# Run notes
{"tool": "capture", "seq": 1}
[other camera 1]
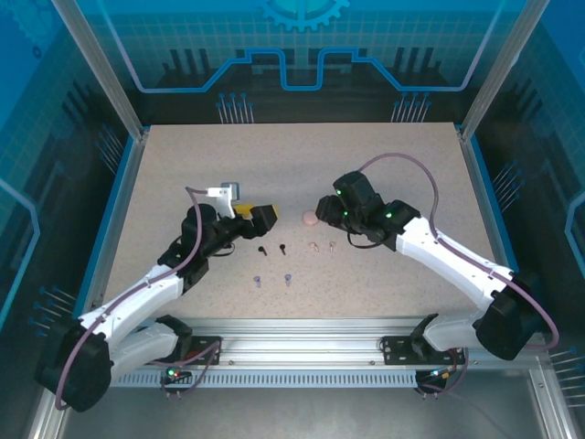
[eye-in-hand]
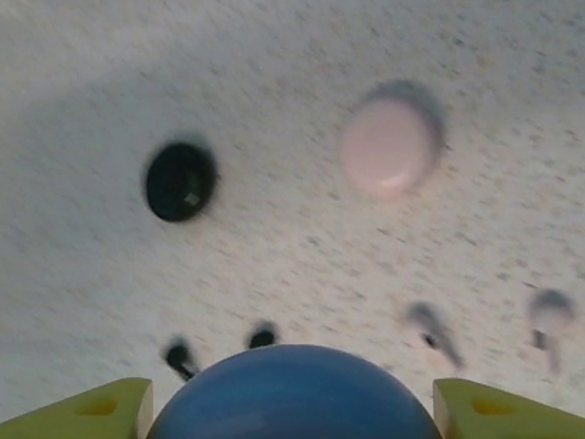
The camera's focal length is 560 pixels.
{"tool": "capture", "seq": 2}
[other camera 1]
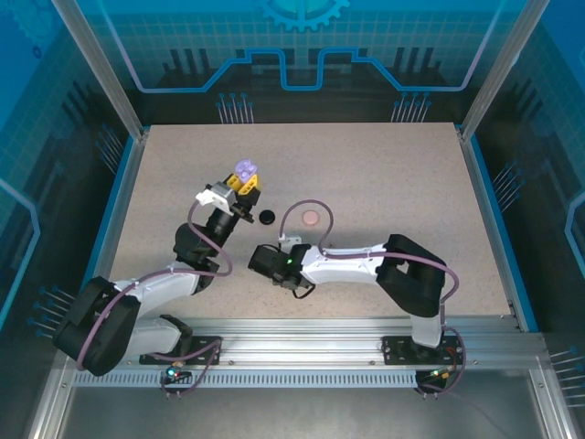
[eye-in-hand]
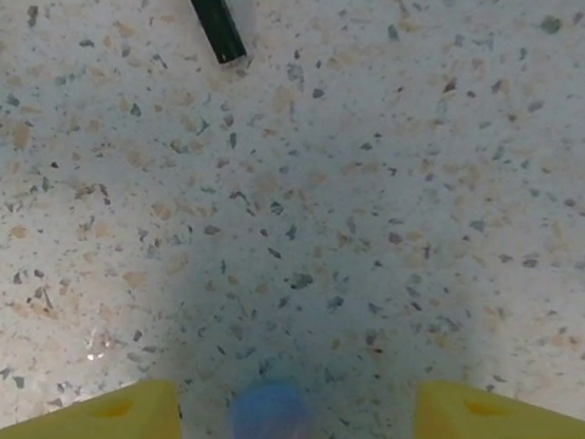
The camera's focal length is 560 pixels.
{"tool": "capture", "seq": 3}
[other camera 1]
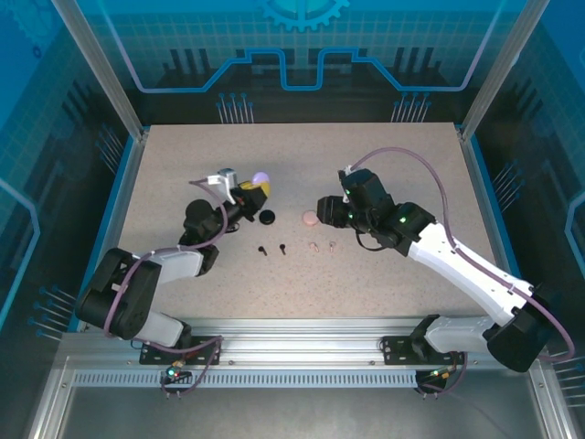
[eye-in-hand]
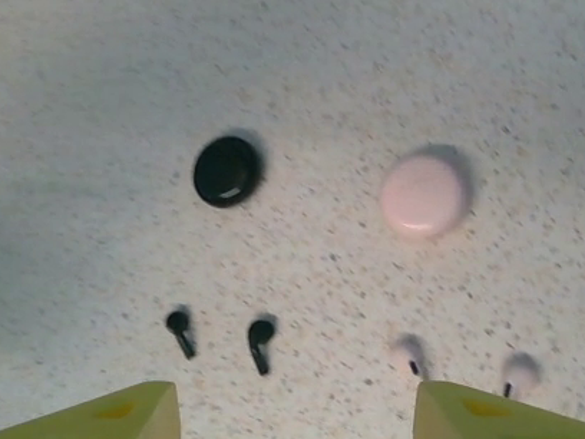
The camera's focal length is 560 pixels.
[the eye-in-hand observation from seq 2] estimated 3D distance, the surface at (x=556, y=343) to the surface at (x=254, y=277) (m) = 0.061
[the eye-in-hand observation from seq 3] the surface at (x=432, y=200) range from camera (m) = 0.306
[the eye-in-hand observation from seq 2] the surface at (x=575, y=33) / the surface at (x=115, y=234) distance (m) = 0.100
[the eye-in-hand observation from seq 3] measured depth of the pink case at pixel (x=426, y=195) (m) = 0.308
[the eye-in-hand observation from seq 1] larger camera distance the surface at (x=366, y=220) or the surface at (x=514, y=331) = surface at (x=366, y=220)
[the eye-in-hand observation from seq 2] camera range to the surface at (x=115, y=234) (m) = 0.114
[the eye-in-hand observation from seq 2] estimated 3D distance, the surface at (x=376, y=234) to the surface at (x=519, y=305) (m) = 0.032
